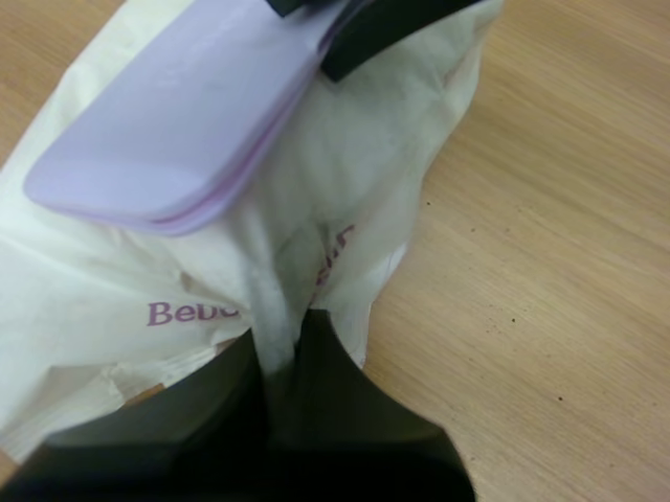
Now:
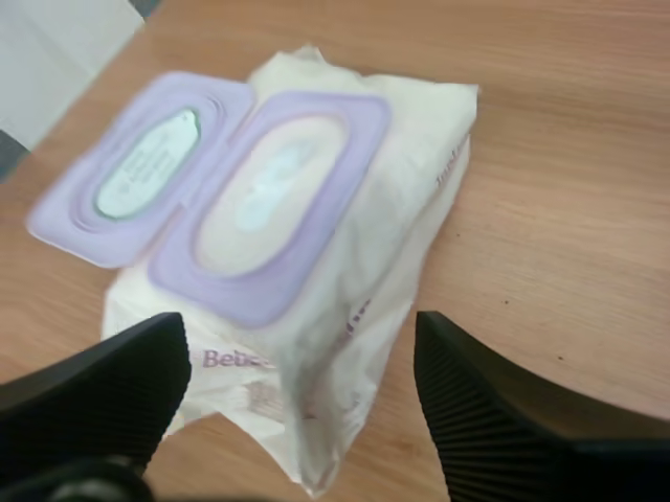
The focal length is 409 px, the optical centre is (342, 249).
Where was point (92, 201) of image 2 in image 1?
out of view
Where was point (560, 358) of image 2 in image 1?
[560, 398]
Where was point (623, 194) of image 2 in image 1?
[644, 237]
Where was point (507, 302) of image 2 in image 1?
[514, 320]
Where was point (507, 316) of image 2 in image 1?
[511, 336]
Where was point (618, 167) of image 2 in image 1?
[643, 209]
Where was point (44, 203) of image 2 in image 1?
out of view
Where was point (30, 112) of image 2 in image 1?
out of view
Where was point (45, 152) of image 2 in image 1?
out of view
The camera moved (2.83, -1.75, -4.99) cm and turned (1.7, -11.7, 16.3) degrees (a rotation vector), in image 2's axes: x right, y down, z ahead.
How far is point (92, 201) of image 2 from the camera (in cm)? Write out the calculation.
Match in image 1: out of view, so can't triangulate
Estimated depth ≈ 18.0 cm
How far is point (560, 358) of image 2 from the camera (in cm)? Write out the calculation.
Match in image 1: (560, 398)
Lens distortion: small
Without the rotation = (560, 398) rotated by (-1.7, 11.7, -16.3) degrees = (728, 345)
Disparity in x = 728 − 560 = 168 px
Pixels from centre = 728 − 342 = 386 px
Depth = (focal length × move right − pixels from centre × move ahead) / disparity = (409 × 2.83 − 386 × (-4.99)) / 168 = (1157.47 − (-1926.14)) / 168 = 3083.61 / 168 = 18.4 cm
